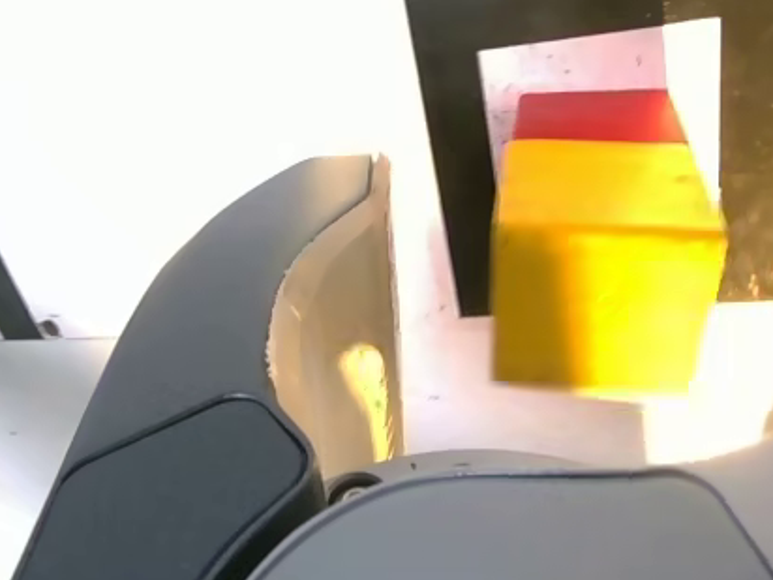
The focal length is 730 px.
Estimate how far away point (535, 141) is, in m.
0.168
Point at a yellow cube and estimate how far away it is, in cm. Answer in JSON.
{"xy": [606, 229], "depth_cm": 13.2}
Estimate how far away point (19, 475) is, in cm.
34.4
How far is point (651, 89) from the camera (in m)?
0.196
